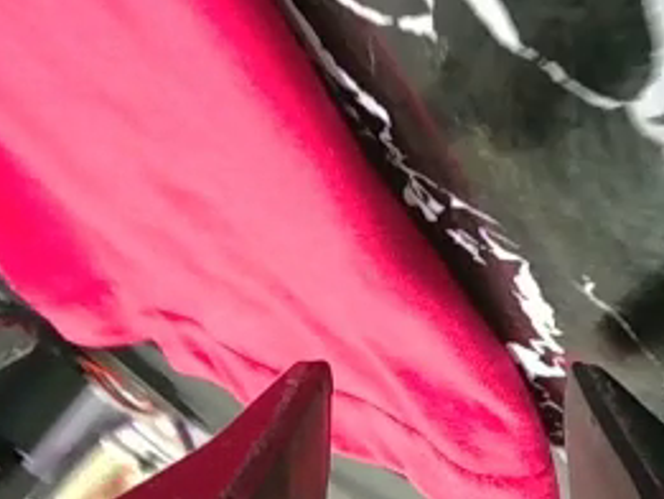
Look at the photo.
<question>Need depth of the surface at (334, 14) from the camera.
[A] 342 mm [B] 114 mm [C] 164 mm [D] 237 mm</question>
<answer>[B]</answer>
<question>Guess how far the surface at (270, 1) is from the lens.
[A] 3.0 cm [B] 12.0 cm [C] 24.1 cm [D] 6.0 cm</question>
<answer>[B]</answer>
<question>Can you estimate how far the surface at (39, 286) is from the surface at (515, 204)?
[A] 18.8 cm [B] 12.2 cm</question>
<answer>[A]</answer>
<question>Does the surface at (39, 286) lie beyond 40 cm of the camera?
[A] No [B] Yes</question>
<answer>[A]</answer>
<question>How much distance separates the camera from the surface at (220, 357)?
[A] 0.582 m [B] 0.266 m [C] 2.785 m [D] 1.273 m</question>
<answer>[B]</answer>
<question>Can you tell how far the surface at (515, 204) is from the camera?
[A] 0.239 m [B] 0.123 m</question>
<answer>[B]</answer>
